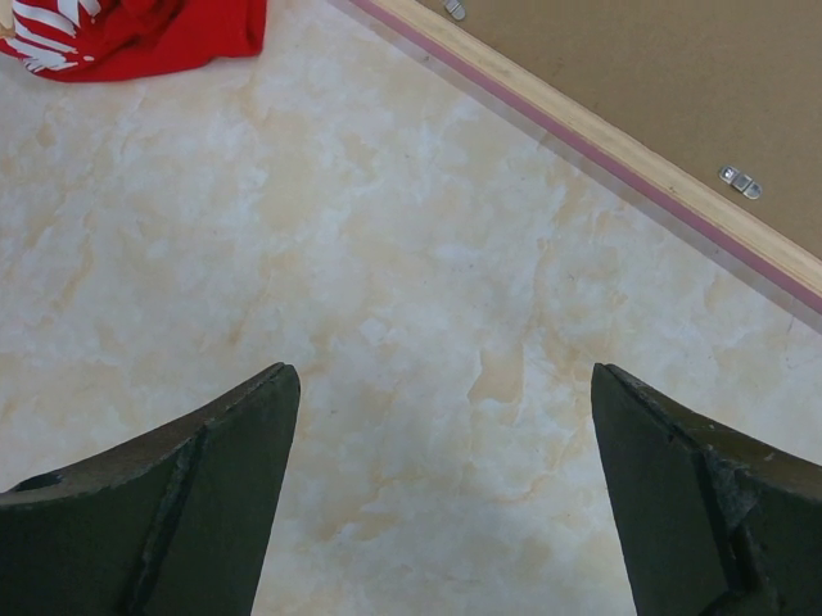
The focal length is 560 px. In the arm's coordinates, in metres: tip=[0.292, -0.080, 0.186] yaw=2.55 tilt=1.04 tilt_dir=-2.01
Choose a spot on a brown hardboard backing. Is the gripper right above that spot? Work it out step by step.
Brown hardboard backing: pixel (809, 93)
Where the gripper would land: (520, 387)
Offset right in the image ≈ 0.158 m
Offset up in the image ≈ 0.156 m
Image right, in the arm's axes = (cos(yaw), sin(yaw)) = (cos(2.55), sin(2.55)) = (-0.830, 0.558)
Image up, in the arm's axes = (-sin(yaw), cos(yaw)) = (-0.558, -0.830)
Move = offset right * image right + offset up * image up = 0.158 * (-0.830, 0.558) + 0.156 * (-0.558, -0.830) = (-0.218, -0.041) m
Goal = tip + move = (0.292, -0.080) + (-0.218, -0.041) = (0.074, -0.121) m
Distance to move = sqrt((-0.218)^2 + (-0.041)^2) = 0.222 m
Lined up (within 0.02 m)? 0.222 >= 0.02, so no
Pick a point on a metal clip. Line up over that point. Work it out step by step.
Metal clip: pixel (735, 179)
Where the gripper would land: (520, 387)
Offset right in the image ≈ 0.117 m
Offset up in the image ≈ 0.110 m
Image right, in the arm's axes = (cos(yaw), sin(yaw)) = (cos(2.55), sin(2.55)) = (-0.830, 0.558)
Image up, in the arm's axes = (-sin(yaw), cos(yaw)) = (-0.558, -0.830)
Move = offset right * image right + offset up * image up = 0.117 * (-0.830, 0.558) + 0.110 * (-0.558, -0.830) = (-0.158, -0.026) m
Goal = tip + move = (0.292, -0.080) + (-0.158, -0.026) = (0.134, -0.106) m
Distance to move = sqrt((-0.158)^2 + (-0.026)^2) = 0.160 m
Lined up already (within 0.02 m)? 0.160 >= 0.02, so no
